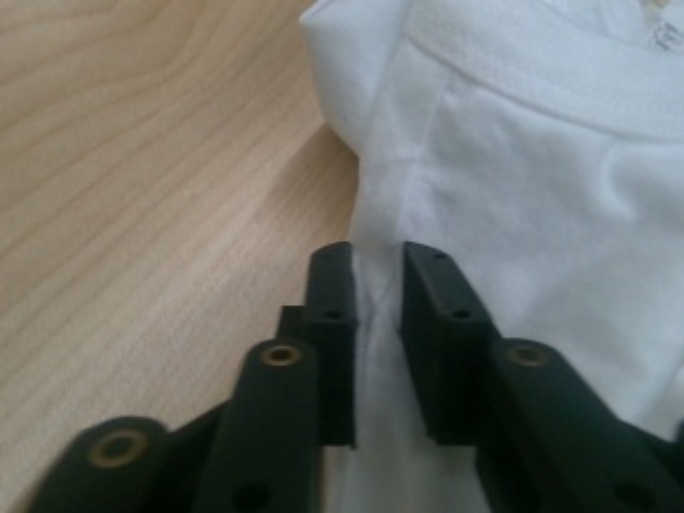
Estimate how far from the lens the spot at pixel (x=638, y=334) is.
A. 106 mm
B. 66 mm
A
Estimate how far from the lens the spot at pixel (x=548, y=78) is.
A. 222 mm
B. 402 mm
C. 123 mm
C
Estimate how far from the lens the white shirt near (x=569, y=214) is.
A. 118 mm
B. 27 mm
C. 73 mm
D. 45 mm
A
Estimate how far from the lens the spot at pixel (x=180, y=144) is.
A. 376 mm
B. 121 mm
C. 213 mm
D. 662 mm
B
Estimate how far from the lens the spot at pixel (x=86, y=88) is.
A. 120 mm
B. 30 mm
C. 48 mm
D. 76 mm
A
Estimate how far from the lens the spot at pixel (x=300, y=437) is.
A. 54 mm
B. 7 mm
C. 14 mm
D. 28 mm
A
